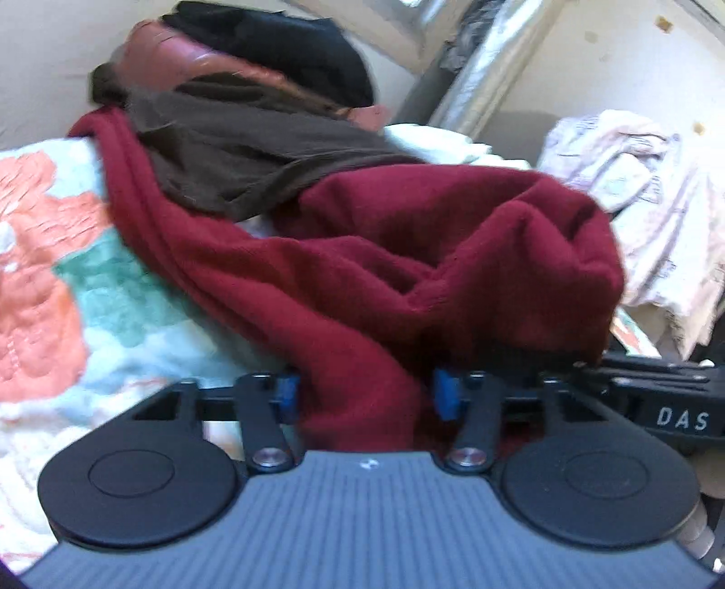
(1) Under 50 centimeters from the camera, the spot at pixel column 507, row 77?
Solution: No
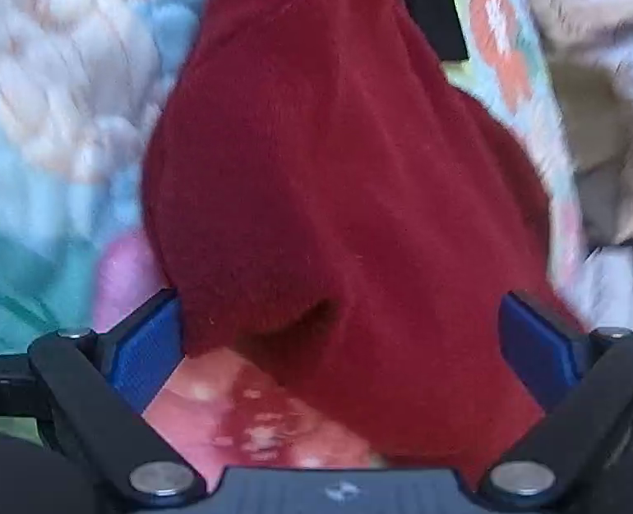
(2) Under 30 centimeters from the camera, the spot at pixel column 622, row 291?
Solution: No
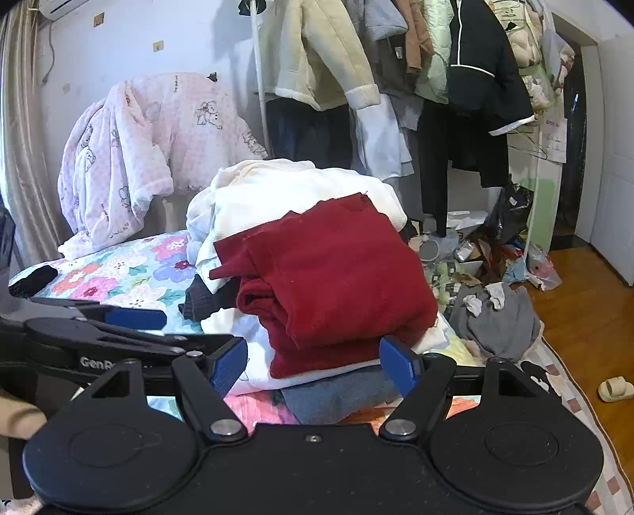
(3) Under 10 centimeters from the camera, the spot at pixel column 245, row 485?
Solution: Yes
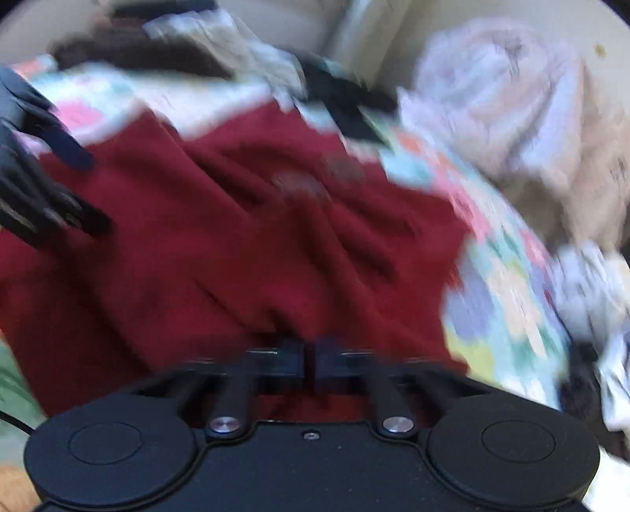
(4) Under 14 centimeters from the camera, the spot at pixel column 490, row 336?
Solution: No
